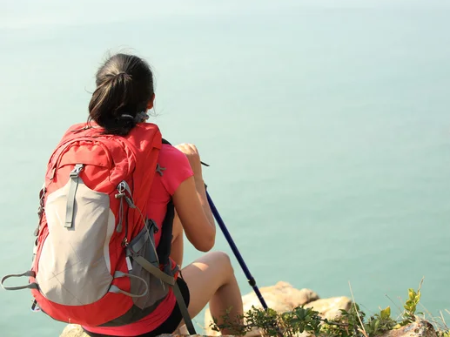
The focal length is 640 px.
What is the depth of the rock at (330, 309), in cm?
364.8
